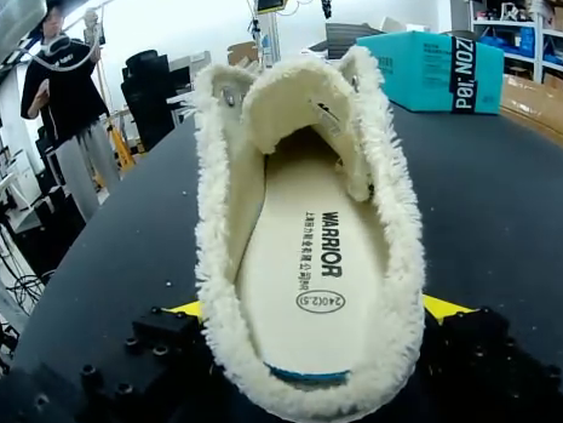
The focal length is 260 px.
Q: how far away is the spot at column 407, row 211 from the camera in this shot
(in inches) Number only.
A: 3.0
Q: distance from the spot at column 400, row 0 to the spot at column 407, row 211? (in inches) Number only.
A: 147.1
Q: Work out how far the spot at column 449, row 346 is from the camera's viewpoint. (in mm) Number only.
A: 57
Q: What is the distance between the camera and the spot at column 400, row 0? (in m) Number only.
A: 2.183
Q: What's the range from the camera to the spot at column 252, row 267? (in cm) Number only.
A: 10.0
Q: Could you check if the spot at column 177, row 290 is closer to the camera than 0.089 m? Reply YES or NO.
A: NO
